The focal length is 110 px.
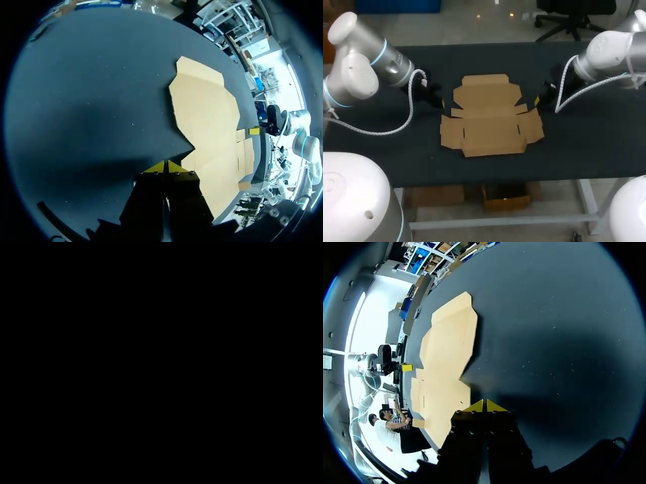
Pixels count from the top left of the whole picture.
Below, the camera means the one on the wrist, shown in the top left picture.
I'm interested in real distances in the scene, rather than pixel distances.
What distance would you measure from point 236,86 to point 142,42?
1.312 ft

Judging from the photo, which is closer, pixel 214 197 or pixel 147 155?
pixel 147 155

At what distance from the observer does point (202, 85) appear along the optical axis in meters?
0.217

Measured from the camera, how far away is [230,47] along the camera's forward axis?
3.216ft

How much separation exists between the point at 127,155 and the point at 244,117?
1.401 feet

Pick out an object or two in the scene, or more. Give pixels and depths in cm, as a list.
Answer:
- cardboard [209, 127]: 20.4 cm

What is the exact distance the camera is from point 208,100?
0.716 feet

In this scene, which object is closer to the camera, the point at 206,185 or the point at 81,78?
the point at 81,78

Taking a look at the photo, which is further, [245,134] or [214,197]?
[245,134]

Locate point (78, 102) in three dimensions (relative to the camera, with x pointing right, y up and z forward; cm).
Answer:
(-10.6, 2.7, 9.5)

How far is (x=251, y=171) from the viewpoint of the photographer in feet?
0.872

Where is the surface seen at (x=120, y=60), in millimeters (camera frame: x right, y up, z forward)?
(-69, 98, 131)

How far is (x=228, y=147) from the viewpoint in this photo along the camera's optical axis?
0.236 meters

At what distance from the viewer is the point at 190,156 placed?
0.161 metres

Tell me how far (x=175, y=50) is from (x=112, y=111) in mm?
193

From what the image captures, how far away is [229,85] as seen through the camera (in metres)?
0.310

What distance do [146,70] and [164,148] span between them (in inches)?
4.81

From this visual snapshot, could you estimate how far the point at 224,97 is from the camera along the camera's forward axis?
0.266m
